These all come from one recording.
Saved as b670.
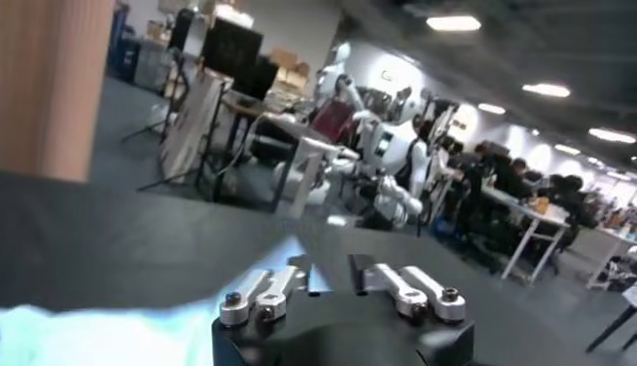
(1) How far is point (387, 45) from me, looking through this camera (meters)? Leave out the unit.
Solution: 6.73
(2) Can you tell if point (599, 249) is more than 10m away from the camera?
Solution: nope
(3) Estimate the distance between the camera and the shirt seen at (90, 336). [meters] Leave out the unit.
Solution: 0.28
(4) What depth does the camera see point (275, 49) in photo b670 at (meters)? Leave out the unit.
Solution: 6.95
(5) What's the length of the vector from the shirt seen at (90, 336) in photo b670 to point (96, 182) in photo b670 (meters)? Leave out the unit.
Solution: 2.34
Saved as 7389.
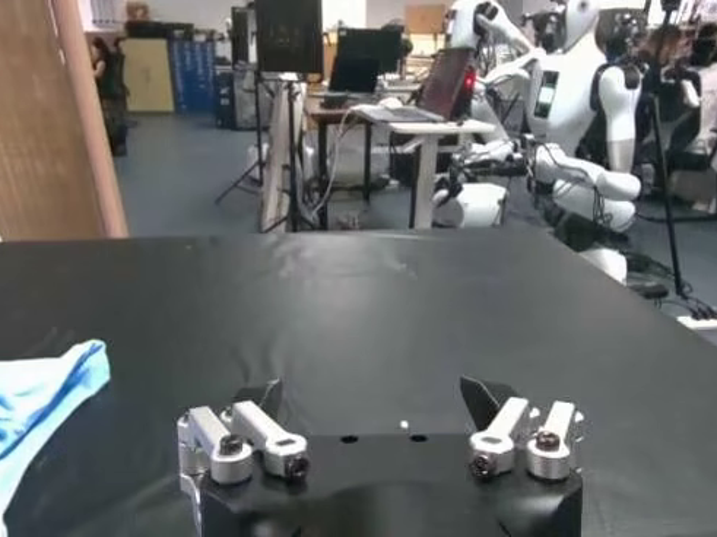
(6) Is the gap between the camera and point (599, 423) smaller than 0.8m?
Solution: yep
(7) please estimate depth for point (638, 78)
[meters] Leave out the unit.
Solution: 1.58
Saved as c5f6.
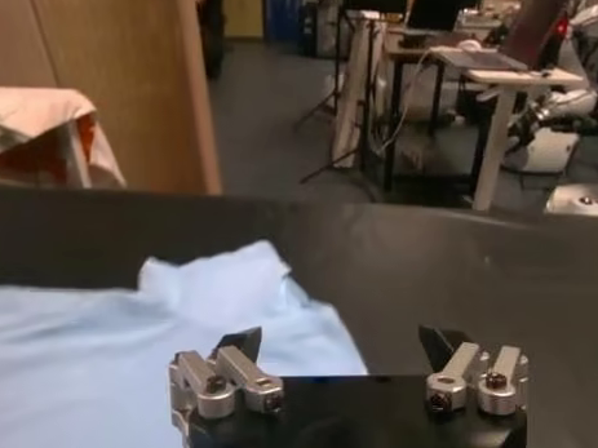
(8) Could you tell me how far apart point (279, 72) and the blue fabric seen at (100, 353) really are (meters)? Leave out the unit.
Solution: 5.16
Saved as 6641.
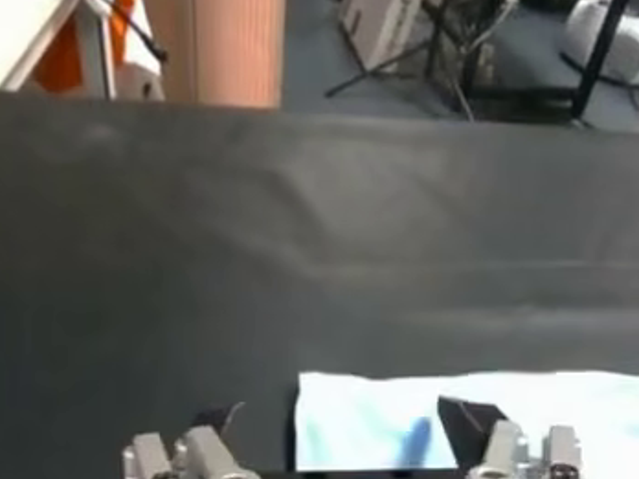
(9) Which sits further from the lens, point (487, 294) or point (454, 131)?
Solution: point (454, 131)
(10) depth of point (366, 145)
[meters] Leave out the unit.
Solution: 0.40
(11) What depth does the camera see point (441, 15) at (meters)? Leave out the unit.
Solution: 2.06
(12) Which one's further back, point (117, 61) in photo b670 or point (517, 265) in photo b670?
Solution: point (117, 61) in photo b670
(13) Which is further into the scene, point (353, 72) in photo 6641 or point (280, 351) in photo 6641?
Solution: point (353, 72) in photo 6641
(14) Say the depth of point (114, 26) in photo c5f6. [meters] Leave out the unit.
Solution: 1.73
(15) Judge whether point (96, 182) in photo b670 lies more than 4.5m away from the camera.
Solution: nope
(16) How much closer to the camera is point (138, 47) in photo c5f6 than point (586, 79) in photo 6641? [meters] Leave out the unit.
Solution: 0.51
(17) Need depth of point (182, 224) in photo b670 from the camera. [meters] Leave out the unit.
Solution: 0.50
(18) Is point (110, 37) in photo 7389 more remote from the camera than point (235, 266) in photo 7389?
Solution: yep
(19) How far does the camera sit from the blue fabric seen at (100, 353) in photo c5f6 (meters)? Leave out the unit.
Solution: 0.38
